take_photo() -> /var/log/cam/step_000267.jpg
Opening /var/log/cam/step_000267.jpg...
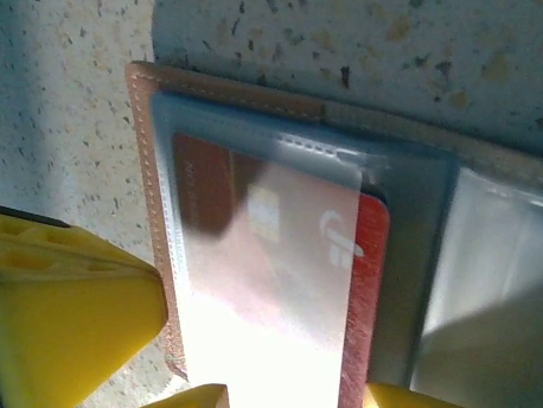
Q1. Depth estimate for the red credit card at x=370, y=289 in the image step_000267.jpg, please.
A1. Approx. 3.2 inches.

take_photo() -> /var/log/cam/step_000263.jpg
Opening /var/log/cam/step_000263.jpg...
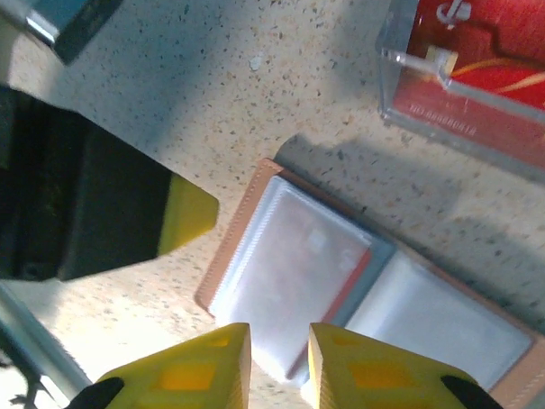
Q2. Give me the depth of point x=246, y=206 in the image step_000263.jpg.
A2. Approx. 8.1 inches.

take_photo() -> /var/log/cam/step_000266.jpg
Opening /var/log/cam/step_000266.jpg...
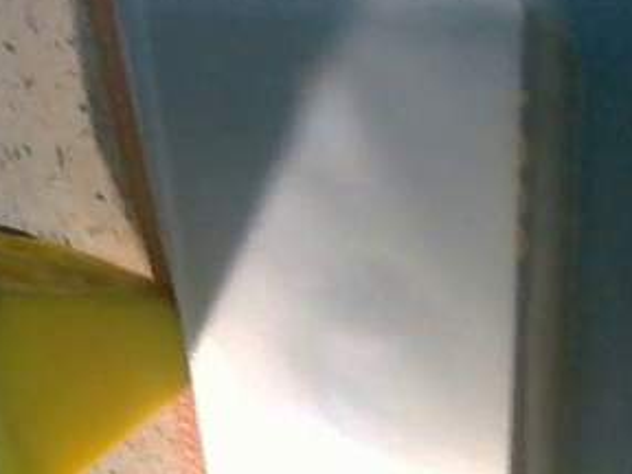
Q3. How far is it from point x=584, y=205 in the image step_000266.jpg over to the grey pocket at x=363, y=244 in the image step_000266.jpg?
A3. Approx. 0.9 inches.

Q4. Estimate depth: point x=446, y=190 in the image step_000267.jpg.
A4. Approx. 2.8 inches.

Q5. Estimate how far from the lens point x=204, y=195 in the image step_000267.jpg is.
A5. Approx. 4.1 inches.

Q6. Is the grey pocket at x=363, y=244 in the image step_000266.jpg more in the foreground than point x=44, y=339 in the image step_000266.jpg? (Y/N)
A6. Y.

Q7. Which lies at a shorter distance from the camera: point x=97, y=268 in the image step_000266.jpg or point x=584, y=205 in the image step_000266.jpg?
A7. Point x=584, y=205 in the image step_000266.jpg.

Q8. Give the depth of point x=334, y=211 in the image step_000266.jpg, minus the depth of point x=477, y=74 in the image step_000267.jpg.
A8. 0.9 inches.

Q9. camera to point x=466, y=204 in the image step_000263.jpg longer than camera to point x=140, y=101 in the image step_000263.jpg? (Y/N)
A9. N.

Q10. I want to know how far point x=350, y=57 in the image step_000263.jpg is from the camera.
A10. Approx. 6.8 inches.

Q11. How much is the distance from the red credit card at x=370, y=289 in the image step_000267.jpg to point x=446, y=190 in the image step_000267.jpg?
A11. Approx. 0.9 inches.

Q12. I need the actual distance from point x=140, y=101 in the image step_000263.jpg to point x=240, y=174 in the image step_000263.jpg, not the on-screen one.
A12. Approx. 3.8 inches.

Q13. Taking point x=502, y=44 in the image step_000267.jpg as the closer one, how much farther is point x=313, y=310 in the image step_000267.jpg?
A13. Approx. 1.2 inches.

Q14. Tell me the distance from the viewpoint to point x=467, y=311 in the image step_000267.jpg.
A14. Approx. 3.0 inches.

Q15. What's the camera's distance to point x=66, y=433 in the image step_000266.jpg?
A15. Approx. 4.5 inches.

